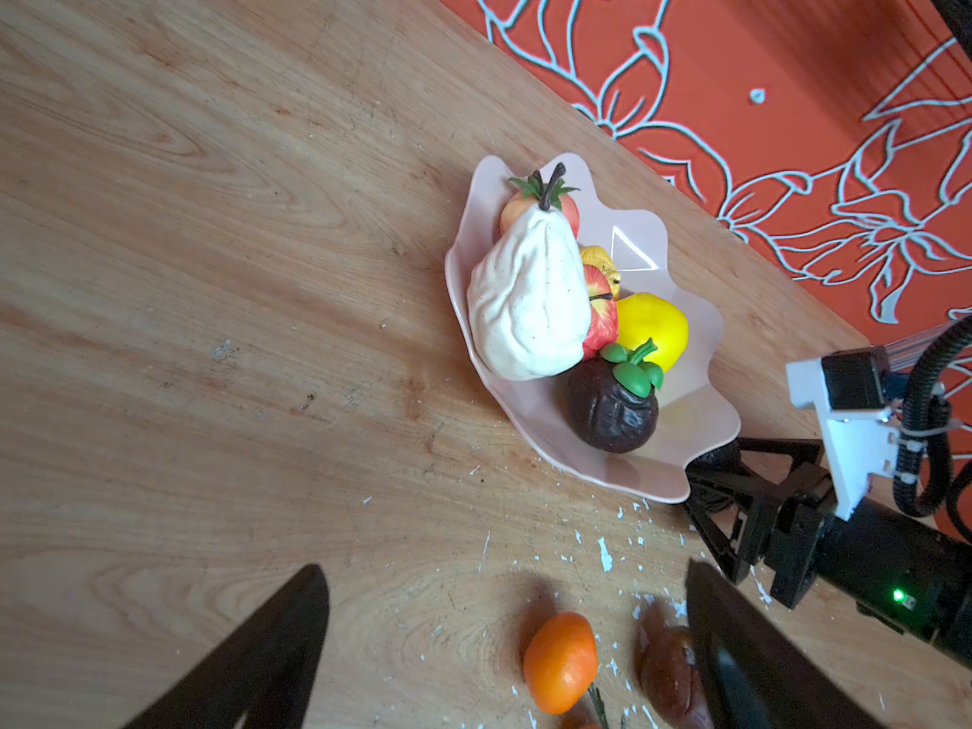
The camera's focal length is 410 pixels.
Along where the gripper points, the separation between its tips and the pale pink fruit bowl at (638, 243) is 0.302 metres.
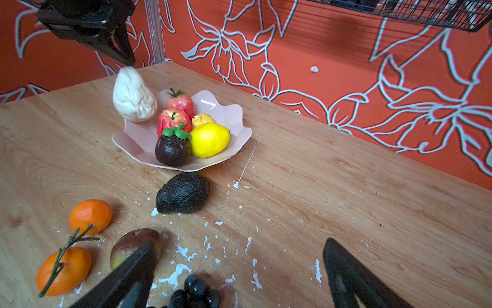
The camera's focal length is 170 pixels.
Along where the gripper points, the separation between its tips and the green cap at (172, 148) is 0.194 metres.
